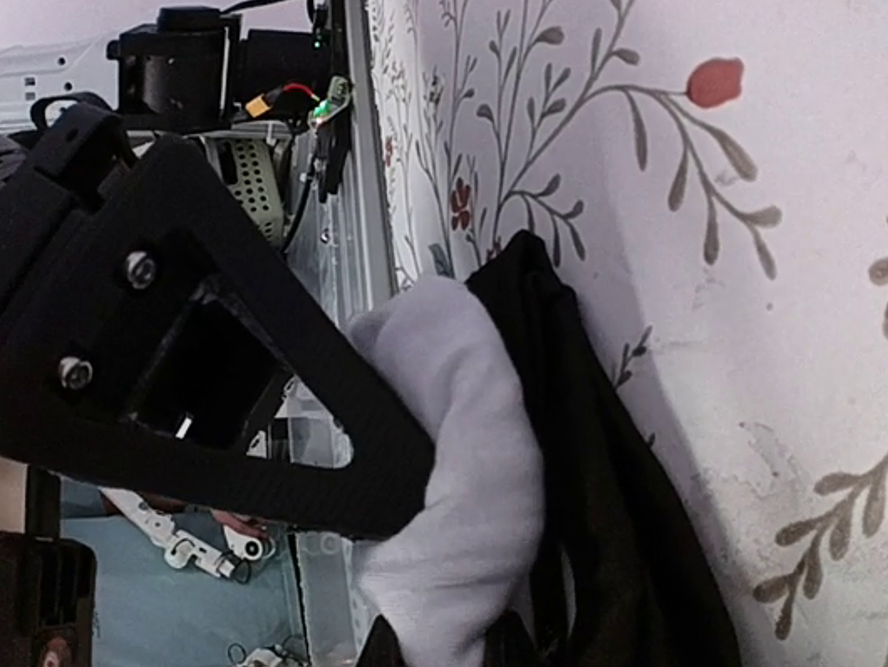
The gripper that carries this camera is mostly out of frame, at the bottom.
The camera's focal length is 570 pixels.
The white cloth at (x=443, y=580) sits 0.022 m from the gripper's fingertips.
